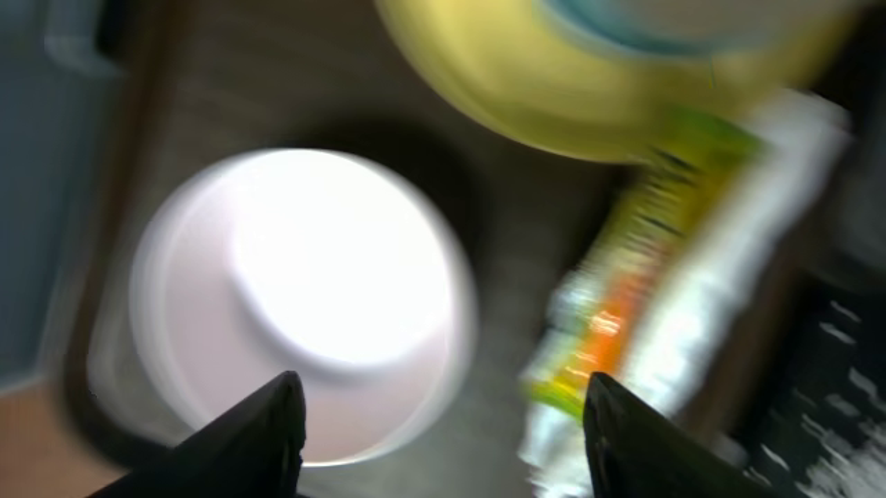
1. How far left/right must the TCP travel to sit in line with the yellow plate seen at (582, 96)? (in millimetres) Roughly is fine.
right: 60
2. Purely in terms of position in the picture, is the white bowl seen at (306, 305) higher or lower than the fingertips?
higher
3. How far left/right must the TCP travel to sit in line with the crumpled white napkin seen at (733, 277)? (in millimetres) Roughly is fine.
right: 122
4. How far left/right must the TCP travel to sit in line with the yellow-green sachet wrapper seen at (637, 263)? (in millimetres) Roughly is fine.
right: 79
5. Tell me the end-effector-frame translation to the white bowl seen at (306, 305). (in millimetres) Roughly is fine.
left: 62; down: 40; forward: 107
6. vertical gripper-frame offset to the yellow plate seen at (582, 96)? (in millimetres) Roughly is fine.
up: 51
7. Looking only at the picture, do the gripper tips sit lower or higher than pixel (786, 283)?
lower
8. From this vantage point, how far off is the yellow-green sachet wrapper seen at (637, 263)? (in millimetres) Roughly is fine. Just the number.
179
